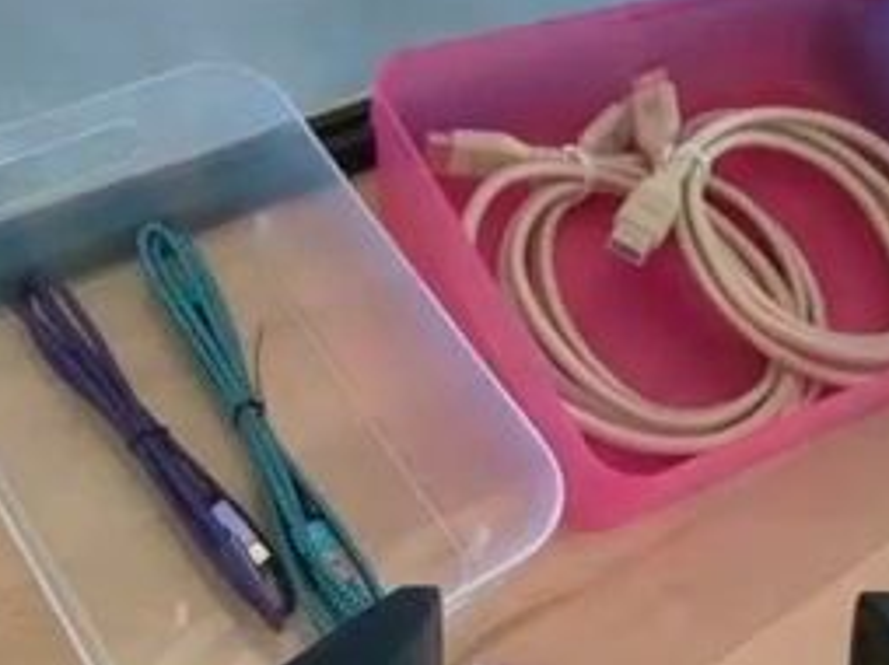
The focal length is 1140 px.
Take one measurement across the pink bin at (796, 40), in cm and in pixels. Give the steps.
True span ≈ 19.1 cm
Opposite edges: (639, 3), (829, 425)
Apparent span = √((829 − 639)² + (425 − 3)²) = 463 px
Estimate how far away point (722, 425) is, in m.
0.437
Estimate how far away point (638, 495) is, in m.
0.392
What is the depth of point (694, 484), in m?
0.425
